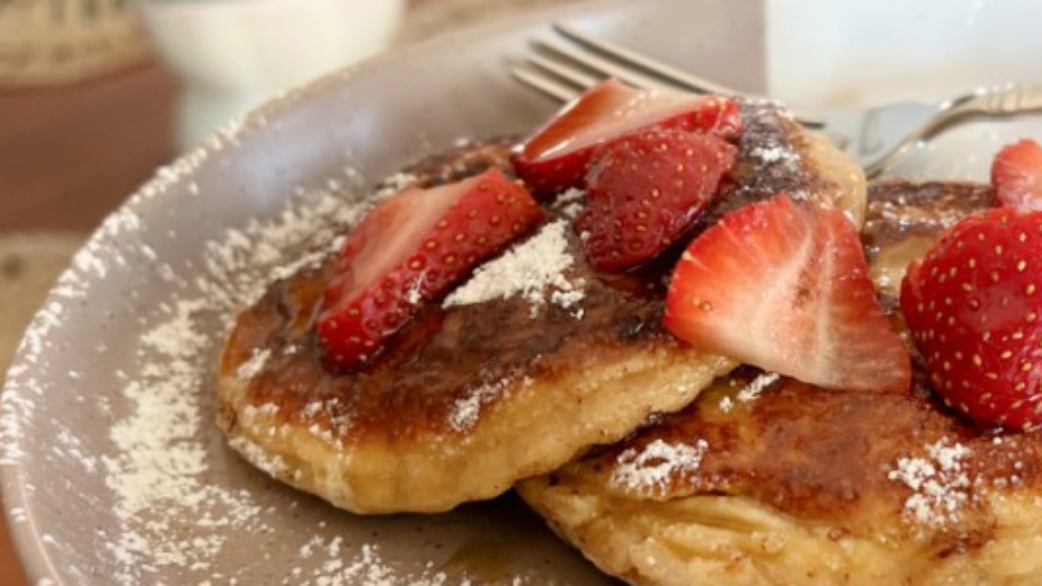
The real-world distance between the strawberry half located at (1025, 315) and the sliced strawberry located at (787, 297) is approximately 1.4 inches.
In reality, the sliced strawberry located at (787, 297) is 1.0 inches wide.
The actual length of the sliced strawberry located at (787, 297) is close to 1.5 inches.
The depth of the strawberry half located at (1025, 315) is 10.6 inches.
